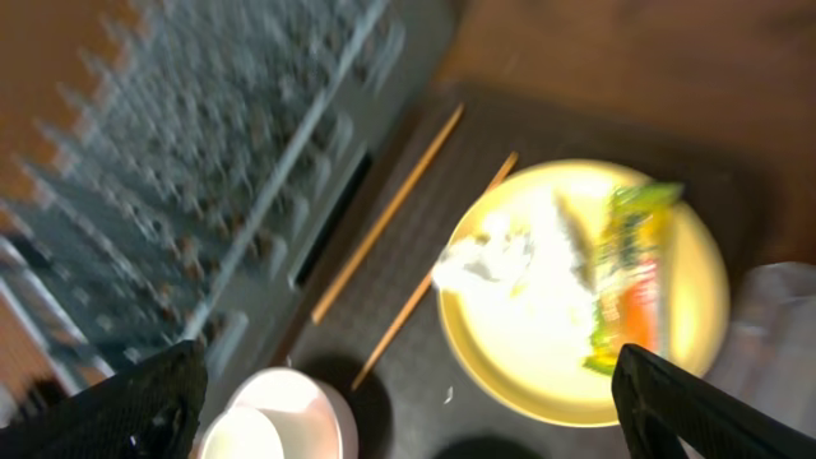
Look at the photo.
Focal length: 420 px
How far are the tips of the gripper jaws from the plate at pixel 525,371 (cm)?
23.9 centimetres
